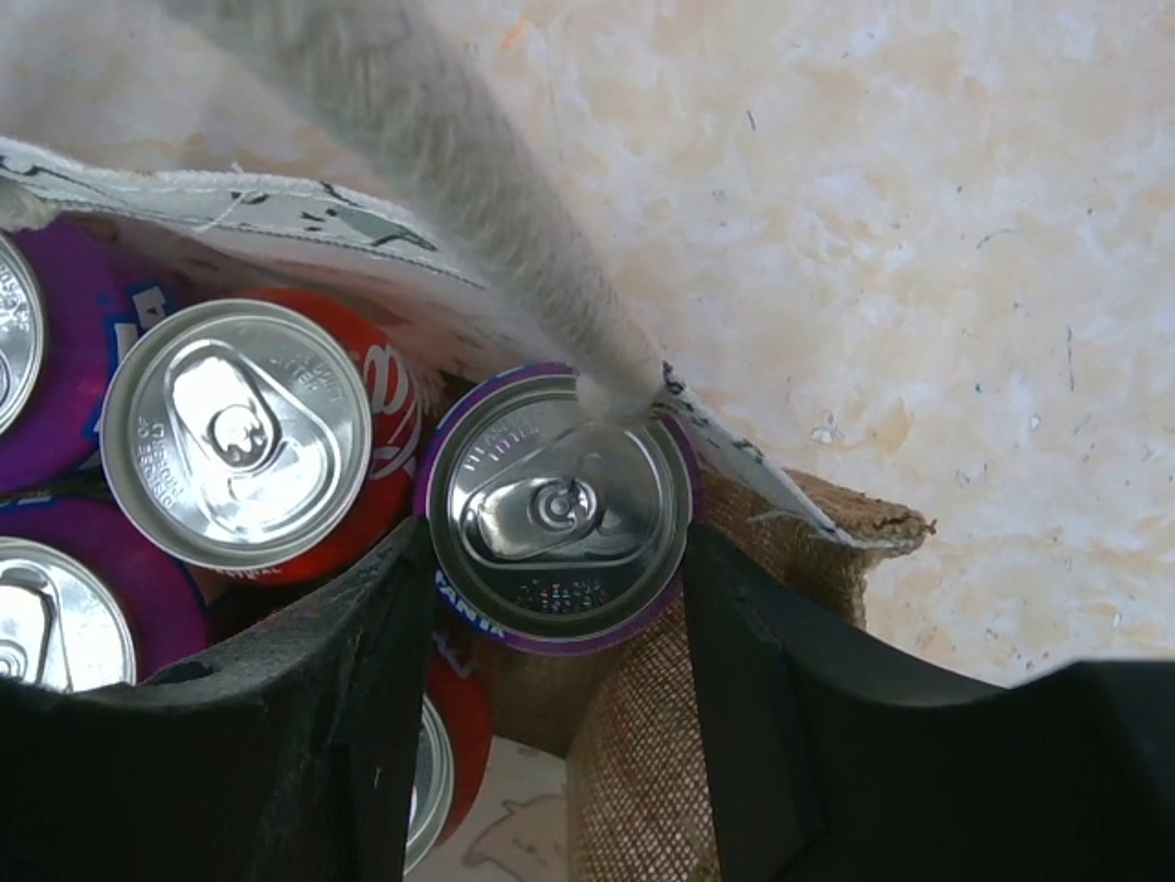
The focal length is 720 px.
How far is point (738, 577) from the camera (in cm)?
11.4
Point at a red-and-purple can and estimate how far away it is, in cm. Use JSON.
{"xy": [100, 610], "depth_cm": 14.0}
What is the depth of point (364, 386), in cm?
14.8
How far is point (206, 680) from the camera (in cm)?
6.5
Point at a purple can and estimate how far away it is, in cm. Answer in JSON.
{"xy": [79, 298], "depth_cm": 14.5}
